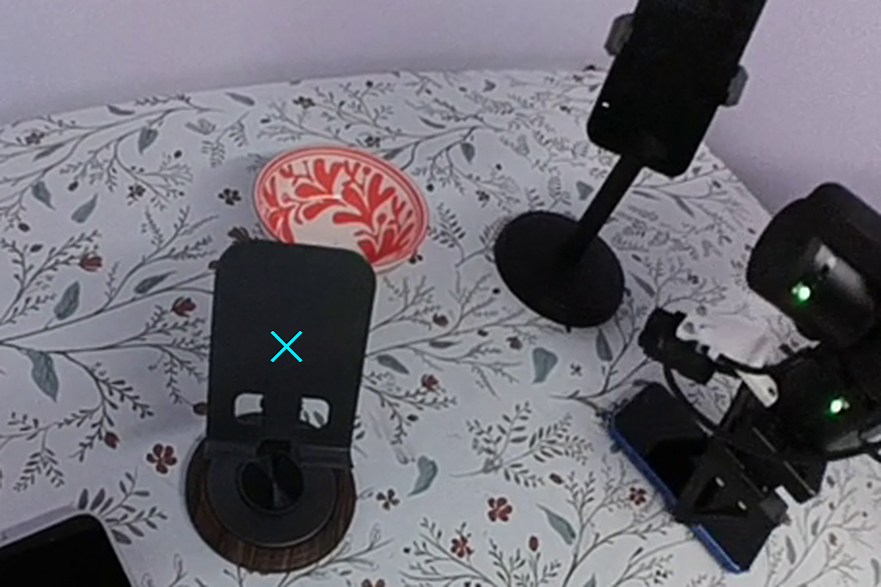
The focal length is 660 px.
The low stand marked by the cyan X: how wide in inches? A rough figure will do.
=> 3 in
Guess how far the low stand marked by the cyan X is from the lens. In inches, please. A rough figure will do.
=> 11 in
